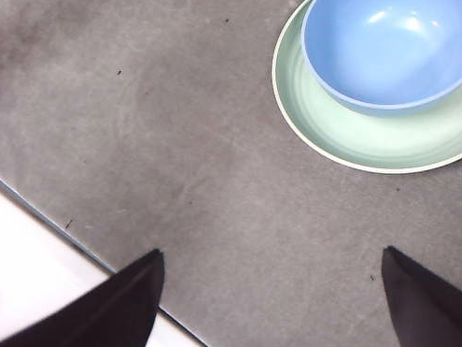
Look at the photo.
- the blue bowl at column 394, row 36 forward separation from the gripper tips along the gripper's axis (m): 0.295
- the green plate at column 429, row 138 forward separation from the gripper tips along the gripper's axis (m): 0.221
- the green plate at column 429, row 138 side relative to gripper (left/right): right
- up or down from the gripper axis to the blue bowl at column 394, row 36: up
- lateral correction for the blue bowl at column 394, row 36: right
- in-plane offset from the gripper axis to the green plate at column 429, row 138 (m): right 0.127 and down 0.035
